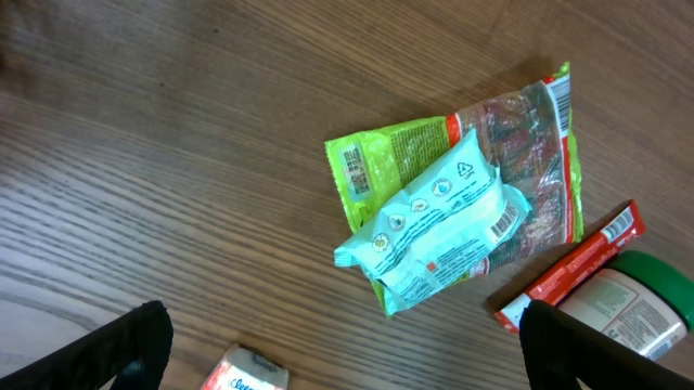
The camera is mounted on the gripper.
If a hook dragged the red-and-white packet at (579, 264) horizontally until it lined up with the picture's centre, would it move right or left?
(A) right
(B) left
B
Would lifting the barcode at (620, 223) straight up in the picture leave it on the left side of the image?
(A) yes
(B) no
B
